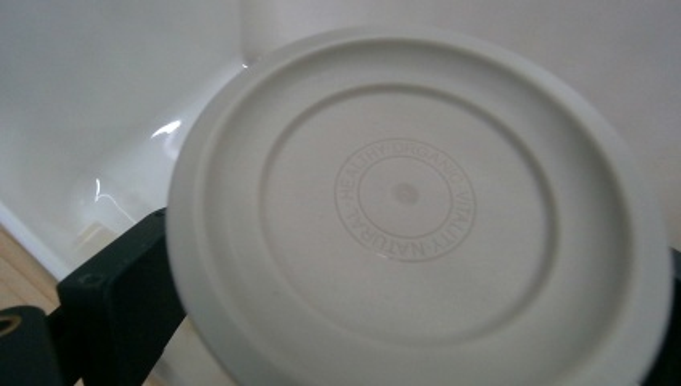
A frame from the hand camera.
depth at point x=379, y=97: 0.075 metres
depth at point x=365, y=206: 0.063 metres
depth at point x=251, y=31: 0.186 metres
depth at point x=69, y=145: 0.141 metres
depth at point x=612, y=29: 0.102 metres
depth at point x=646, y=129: 0.111 metres
